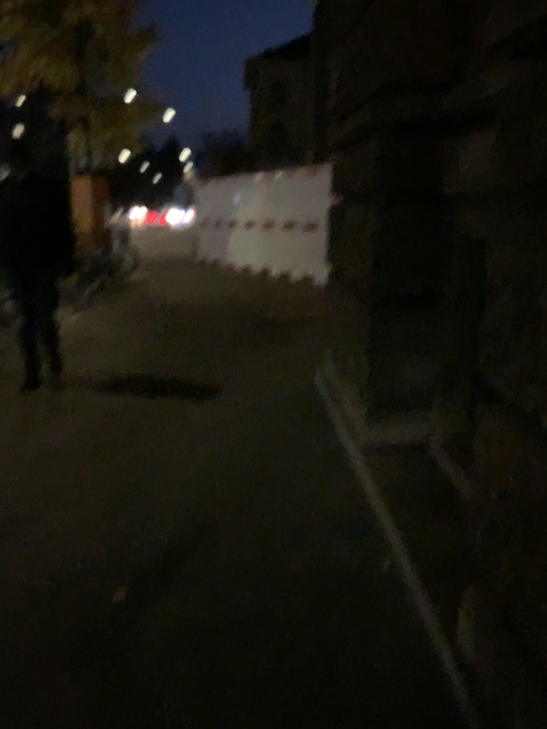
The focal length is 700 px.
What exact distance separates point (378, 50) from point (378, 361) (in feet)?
5.12

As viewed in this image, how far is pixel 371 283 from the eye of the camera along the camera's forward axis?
362 centimetres

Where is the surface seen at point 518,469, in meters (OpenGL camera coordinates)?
(0.58, -0.25, -1.65)

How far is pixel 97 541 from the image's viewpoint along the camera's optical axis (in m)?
2.95

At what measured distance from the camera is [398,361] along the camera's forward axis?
368cm

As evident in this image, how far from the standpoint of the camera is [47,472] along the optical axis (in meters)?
3.73

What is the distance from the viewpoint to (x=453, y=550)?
8.61 feet

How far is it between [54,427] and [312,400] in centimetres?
172

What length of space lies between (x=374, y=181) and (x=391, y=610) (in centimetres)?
208

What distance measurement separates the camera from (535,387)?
1516 mm

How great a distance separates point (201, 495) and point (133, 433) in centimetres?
110

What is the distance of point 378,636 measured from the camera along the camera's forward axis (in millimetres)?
2264

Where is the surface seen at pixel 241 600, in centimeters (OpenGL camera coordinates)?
(-11, -82, -249)

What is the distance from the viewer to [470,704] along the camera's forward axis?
6.25 feet

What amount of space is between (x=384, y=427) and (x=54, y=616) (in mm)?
2044

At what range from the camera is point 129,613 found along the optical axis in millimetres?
2416

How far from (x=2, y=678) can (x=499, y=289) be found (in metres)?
1.80

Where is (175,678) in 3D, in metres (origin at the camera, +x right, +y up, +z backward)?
(-0.28, -0.91, -2.08)
